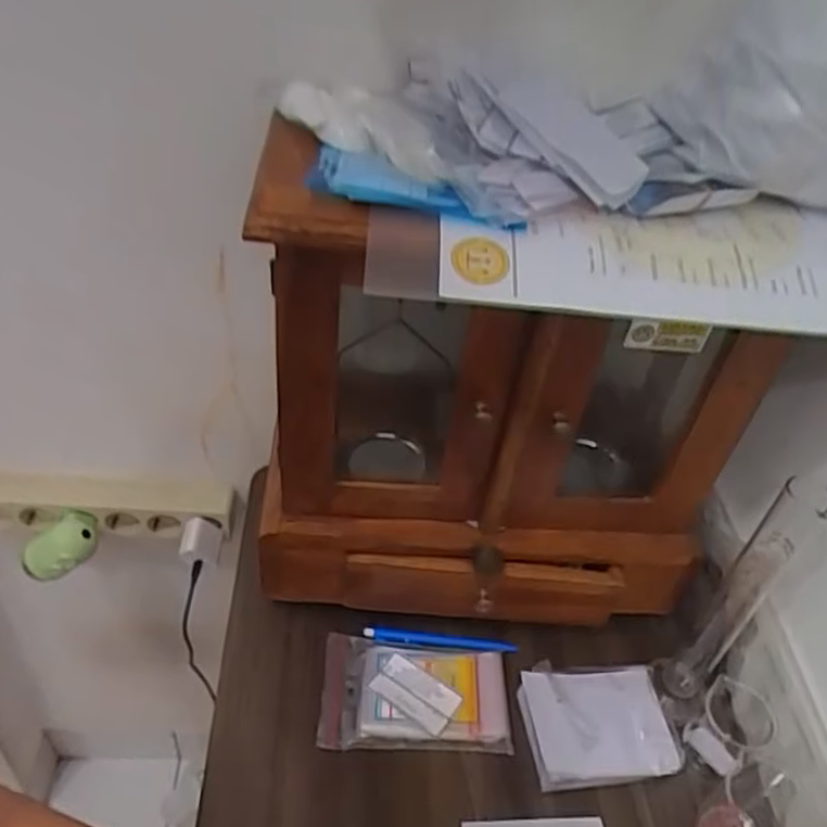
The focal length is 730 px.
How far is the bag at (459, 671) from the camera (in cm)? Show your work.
Edge pixels: (321, 691), (506, 695)
Physical span across the view ≈ 15.7 cm
Apparent span = √((506 - 321)² + (695 - 691)²) = 185 px
Depth = focal length × physical span / apparent span = 730 × 15.7 / 185 = 62.0 cm
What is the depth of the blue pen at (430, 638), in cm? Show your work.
Edge pixels: (362, 634), (516, 650)
Physical span across the view ≈ 14.1 cm
Apparent span = √((516 - 362)² + (650 - 634)²) = 155 px
Depth = focal length × physical span / apparent span = 730 × 14.1 / 155 = 66.4 cm
